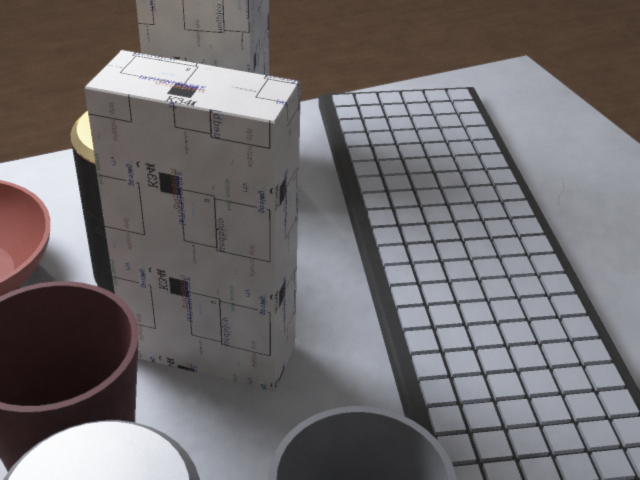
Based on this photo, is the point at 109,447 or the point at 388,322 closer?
the point at 109,447

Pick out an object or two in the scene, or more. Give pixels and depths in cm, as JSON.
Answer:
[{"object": "keyboard", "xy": [478, 293], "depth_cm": 54.9}]

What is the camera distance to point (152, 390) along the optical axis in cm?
50.3

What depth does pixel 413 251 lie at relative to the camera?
57.7cm

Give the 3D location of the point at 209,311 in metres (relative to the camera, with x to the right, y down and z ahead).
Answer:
(-0.058, 0.038, 0.479)

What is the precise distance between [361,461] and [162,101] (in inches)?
7.05

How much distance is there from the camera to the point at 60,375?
0.45 m

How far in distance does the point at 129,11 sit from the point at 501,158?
1892 millimetres

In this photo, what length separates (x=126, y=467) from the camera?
0.33 metres

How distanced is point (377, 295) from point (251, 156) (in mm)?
172

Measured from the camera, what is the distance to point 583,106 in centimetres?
75.6

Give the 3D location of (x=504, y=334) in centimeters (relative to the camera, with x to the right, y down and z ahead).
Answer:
(10.6, 5.4, 52.3)

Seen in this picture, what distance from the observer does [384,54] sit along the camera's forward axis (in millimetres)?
2229

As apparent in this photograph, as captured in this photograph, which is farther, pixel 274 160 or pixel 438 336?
pixel 438 336

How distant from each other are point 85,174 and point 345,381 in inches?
7.28

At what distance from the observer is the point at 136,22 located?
2.32m

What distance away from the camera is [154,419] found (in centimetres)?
48.8

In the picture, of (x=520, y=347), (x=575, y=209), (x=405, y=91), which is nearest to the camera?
(x=520, y=347)
